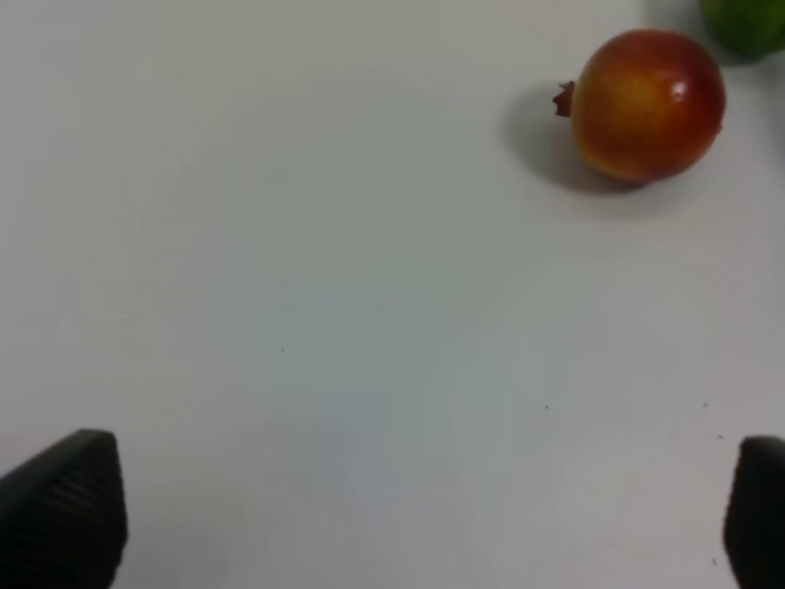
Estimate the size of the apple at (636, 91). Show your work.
Physical size ~ 8.1 cm
Endpoints: (605, 44), (687, 168)
Size in the image = sqrt((687 - 605)**2 + (168 - 44)**2) = 149 px
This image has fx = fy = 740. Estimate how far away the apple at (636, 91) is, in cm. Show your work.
Depth = focal length * physical size / size in the image = 740 * 8.1 / 149 = 40.2 cm
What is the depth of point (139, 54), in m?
0.504
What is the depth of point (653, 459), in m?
0.357
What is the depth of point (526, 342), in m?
0.394
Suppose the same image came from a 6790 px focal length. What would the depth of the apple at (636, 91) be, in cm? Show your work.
Depth = focal length * physical size / size in the image = 6790 * 8.1 / 149 = 369.1 cm
